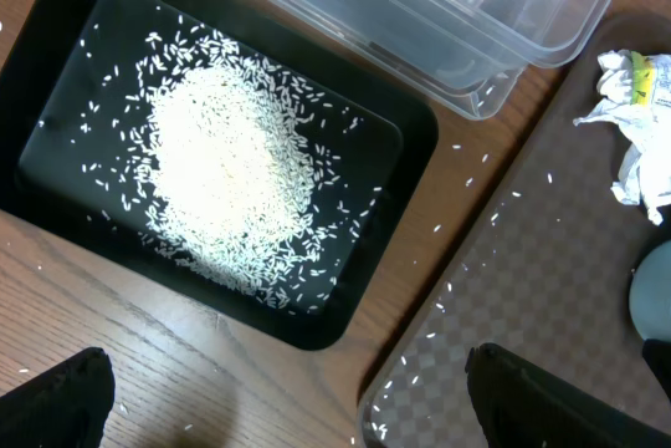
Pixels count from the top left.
State whether the brown tray seen at (x=528, y=294) appears left or right of the gripper.
Answer:
right
lateral offset of the black tray seen at (x=20, y=157) from the gripper fingers, in mm? Just the number. Count left as positive.
Answer:
+191
Along the direction of approach, how far does the black tray seen at (x=20, y=157) lie ahead of the tips, in mm? Just the number.
Answer:
207
Quick check: fingertips to the brown tray seen at (x=528, y=294), along the approach axis, how far, in mm? Just the number.
Answer:
192
